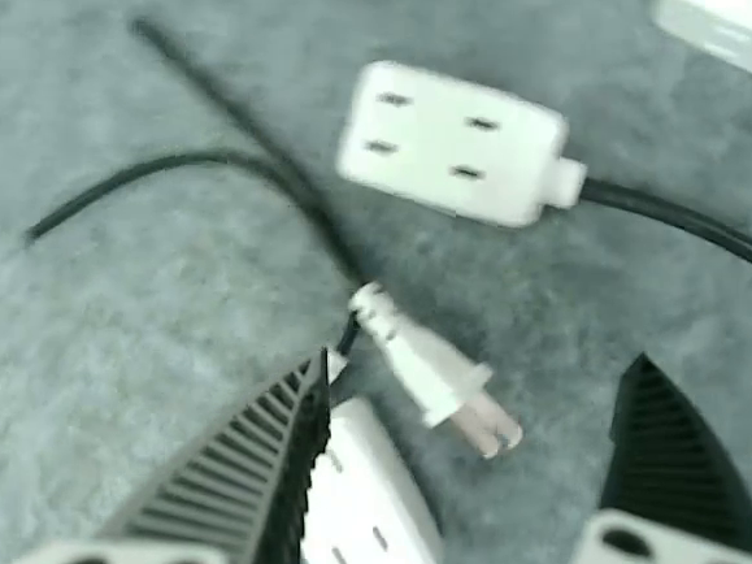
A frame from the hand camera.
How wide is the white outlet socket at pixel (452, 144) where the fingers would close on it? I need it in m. 0.030 metres
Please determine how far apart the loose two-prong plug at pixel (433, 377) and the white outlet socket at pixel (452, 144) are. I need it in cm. 5.5 centimetres
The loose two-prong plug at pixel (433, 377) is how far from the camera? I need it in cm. 14.0 centimetres
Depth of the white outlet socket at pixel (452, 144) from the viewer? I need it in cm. 13.9 centimetres
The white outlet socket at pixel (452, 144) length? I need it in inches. 2.3 inches
